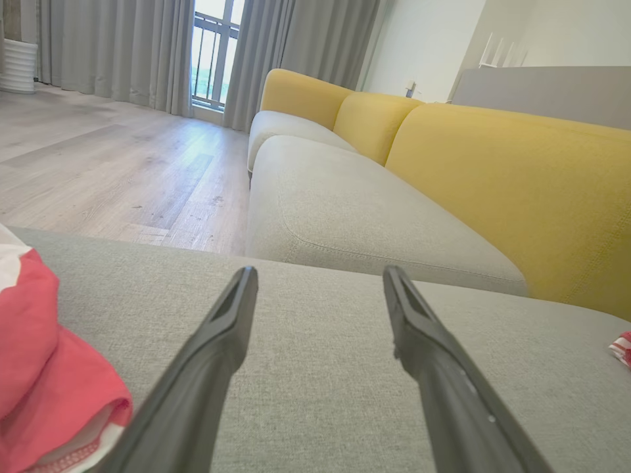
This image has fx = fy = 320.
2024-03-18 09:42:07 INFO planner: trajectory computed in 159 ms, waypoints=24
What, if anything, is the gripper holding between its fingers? Nothing; it is empty.
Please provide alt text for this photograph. A gripper's open fingers extend over grey upholstery in a bright room with curtains and a wooden floor.
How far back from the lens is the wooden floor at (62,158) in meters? 1.44 meters
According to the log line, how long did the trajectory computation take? The trajectory computation took 159 ms.
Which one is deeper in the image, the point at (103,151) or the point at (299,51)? the point at (299,51)
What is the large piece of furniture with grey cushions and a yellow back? It is a sofa.
